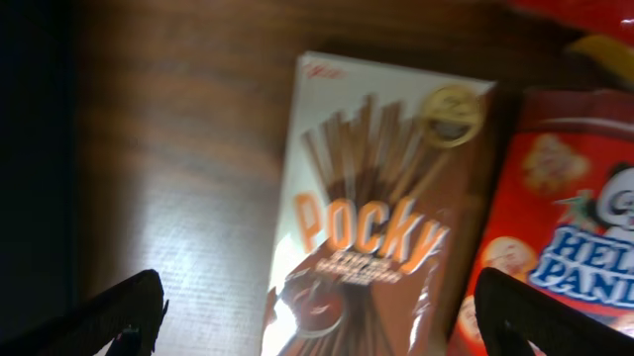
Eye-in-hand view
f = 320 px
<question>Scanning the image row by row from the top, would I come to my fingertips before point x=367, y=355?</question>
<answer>yes</answer>
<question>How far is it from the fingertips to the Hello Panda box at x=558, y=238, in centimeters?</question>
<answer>10.0</answer>
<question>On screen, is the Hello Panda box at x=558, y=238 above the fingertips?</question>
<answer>yes</answer>
